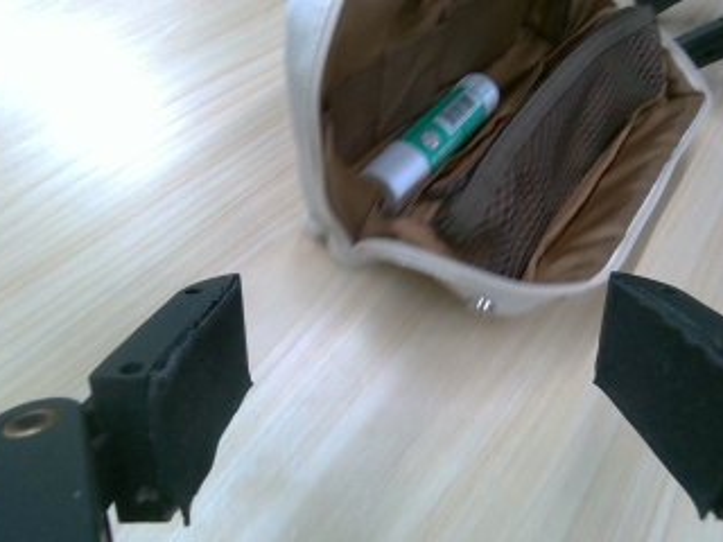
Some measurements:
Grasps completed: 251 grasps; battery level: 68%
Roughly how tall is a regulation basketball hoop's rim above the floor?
About 3.05 metres (10 feet)
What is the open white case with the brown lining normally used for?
Holding pens and other stationery
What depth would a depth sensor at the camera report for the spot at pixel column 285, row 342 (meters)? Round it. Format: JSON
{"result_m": 0.20}
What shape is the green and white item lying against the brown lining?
A cylinder
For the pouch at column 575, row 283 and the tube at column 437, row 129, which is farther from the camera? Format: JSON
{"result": "tube"}
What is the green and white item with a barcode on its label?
It is a glue stick.
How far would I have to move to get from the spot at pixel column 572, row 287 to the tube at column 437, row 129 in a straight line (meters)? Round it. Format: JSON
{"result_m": 0.10}
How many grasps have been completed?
251 grasps have been completed.
